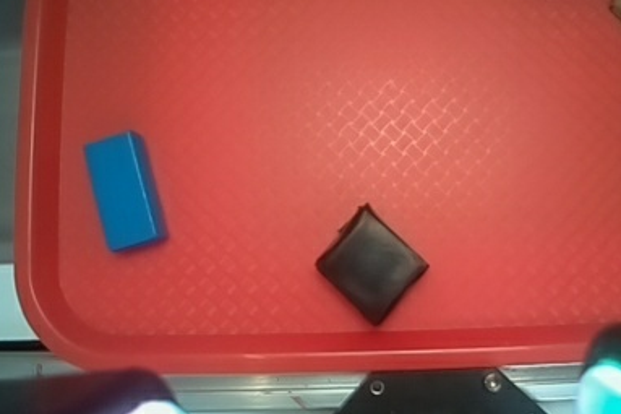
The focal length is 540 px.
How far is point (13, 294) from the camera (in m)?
0.30
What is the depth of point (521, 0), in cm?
30.2
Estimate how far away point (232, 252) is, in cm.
29.0
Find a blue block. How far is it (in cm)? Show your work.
Pixel: (124, 190)
Opposite edges: (110, 137), (138, 247)
Apparent span = √((138 - 110)² + (247 - 137)²) = 114 px
Real span ≈ 6.2 cm
Depth = focal length × real span / apparent span = 540 × 6.2 / 114 = 29.4 cm
